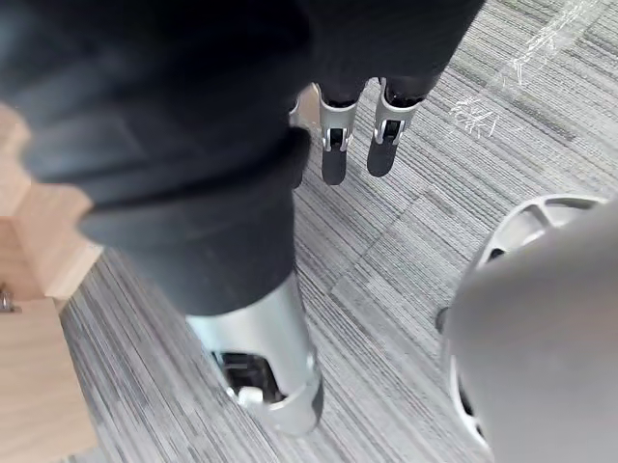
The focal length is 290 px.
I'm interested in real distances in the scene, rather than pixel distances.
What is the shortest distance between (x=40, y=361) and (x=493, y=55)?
1.260 meters

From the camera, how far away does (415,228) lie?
1.836 ft

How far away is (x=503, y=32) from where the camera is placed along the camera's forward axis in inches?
21.11

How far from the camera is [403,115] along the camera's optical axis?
0.478 feet

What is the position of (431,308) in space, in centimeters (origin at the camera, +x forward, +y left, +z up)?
(53.3, -23.7, -12.2)

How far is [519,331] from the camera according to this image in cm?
11.3

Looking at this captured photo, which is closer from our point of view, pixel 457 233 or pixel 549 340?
pixel 549 340

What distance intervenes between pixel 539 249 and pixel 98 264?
3.643 ft

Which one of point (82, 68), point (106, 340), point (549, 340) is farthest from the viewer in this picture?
point (106, 340)

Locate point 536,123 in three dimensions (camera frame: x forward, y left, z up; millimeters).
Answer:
(501, -402, 200)

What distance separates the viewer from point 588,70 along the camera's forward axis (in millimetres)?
477

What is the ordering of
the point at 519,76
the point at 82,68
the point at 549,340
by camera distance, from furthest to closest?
1. the point at 519,76
2. the point at 549,340
3. the point at 82,68

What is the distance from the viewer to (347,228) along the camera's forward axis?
2.018 feet

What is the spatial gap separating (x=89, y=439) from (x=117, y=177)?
1011 mm

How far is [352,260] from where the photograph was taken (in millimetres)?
603

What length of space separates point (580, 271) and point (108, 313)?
1.071 metres

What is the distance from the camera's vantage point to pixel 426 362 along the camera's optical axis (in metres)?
0.527

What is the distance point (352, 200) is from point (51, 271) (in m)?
0.955

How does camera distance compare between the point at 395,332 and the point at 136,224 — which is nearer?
the point at 136,224

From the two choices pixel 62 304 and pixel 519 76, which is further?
pixel 62 304

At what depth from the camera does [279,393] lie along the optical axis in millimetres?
64

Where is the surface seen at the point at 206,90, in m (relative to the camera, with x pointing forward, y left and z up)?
(0.040, 0.013, 0.021)

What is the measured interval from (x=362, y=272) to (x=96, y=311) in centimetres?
85.2
